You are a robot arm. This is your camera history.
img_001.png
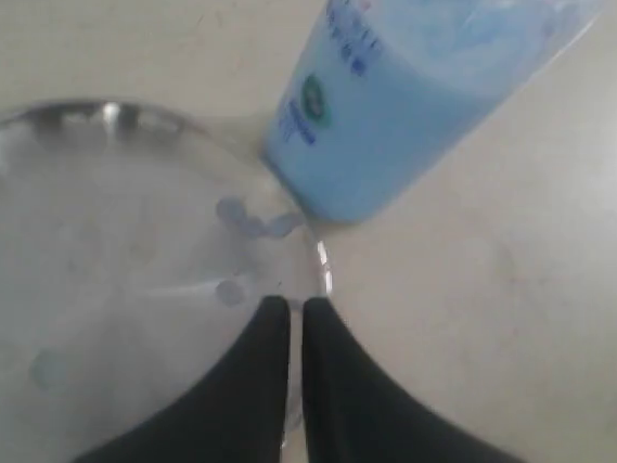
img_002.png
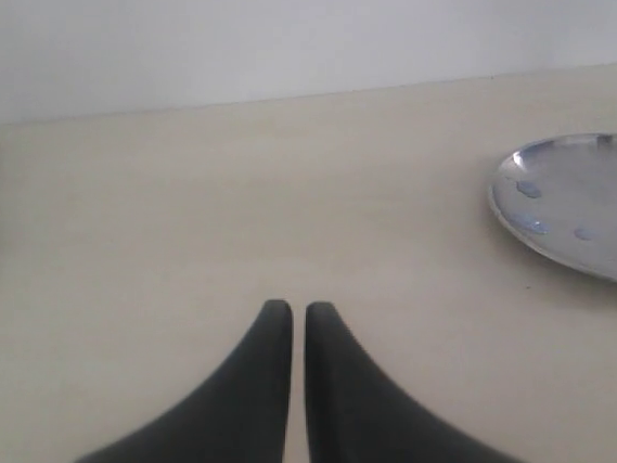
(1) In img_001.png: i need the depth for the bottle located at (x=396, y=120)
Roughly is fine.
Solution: 22 centimetres or so.
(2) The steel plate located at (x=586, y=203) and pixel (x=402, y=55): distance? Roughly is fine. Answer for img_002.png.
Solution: ~29 centimetres
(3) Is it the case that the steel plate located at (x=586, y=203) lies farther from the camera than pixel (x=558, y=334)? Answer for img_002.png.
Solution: Yes
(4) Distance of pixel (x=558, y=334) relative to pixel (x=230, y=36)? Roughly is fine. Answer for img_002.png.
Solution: About 46 centimetres, straight-line.
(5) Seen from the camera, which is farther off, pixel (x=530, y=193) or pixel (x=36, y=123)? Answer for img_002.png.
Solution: My answer is pixel (x=36, y=123).
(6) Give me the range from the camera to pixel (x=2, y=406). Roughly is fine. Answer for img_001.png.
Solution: Pixel (x=2, y=406) sits about 22 centimetres away.
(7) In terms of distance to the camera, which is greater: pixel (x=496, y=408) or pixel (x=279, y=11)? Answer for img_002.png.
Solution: I think pixel (x=279, y=11).
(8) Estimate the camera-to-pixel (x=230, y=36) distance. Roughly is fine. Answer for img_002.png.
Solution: About 60 centimetres from the camera.
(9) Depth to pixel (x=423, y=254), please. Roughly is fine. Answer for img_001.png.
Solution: I'd say 32 centimetres.
